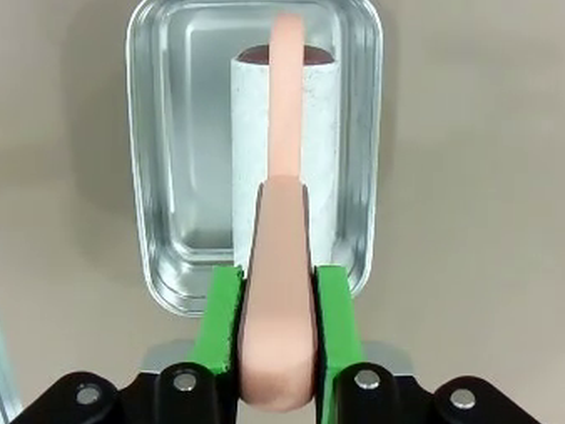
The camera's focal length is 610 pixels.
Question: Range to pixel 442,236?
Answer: Roughly 40.0 cm

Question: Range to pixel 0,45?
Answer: Roughly 32.3 cm

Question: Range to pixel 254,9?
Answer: Roughly 32.6 cm

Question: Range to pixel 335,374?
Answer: Roughly 11.2 cm

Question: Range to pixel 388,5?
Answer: Roughly 33.9 cm

